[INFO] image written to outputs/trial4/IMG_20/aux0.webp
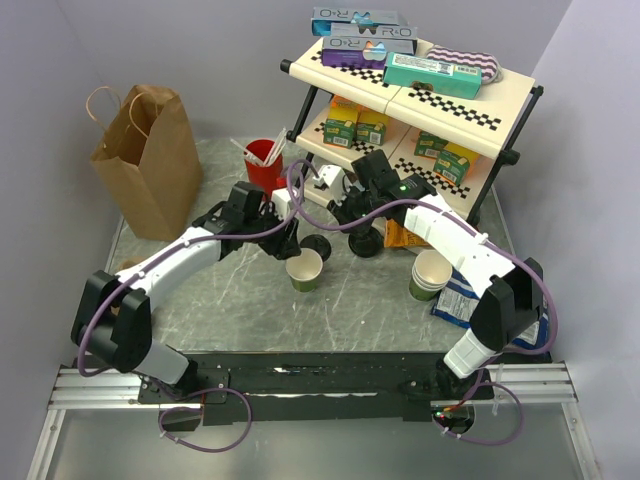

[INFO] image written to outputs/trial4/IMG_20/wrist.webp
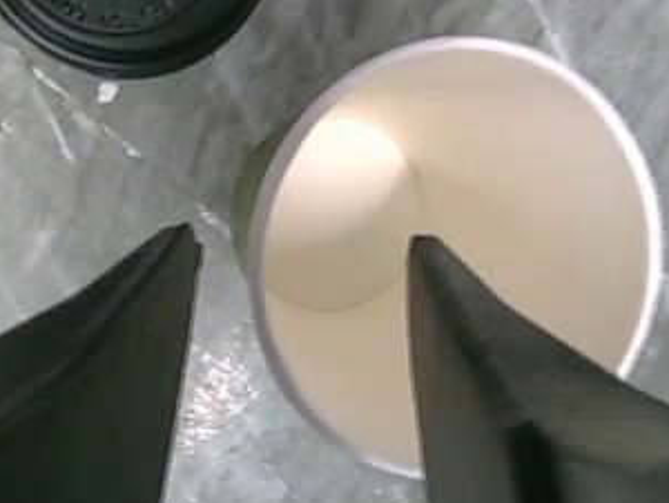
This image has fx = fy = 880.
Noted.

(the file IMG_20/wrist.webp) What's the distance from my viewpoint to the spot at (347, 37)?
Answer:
about 27.4 centimetres
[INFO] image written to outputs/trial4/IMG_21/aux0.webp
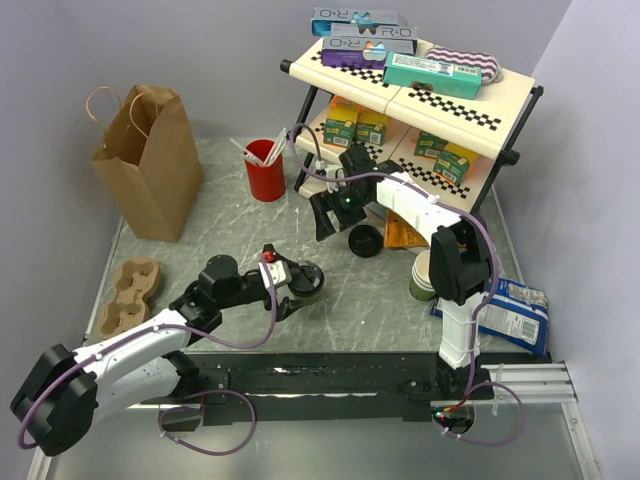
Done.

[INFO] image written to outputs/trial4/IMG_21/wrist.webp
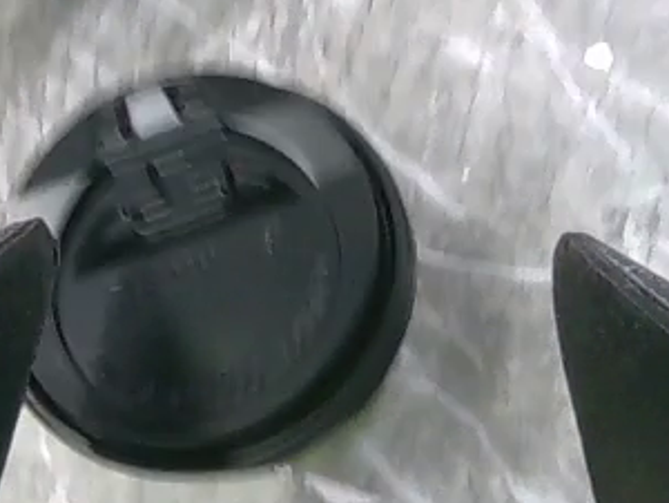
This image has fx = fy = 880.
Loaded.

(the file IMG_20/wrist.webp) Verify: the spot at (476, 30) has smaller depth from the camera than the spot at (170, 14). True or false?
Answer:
false
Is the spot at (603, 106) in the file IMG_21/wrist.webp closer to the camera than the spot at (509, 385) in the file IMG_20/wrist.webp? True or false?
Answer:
false
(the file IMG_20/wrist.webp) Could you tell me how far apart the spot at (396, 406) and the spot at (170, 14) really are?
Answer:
about 12.4 centimetres
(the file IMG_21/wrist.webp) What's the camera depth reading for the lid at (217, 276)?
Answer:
about 17.6 centimetres
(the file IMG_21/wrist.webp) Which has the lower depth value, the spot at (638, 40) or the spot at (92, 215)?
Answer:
the spot at (92, 215)
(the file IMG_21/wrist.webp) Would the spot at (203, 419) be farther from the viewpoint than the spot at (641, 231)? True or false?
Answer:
false
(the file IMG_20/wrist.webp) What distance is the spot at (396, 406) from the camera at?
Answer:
about 20.9 centimetres
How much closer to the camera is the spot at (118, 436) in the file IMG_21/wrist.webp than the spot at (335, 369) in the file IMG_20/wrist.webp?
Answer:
4.6 centimetres
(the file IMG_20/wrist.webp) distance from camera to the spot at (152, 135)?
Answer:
about 26.2 centimetres
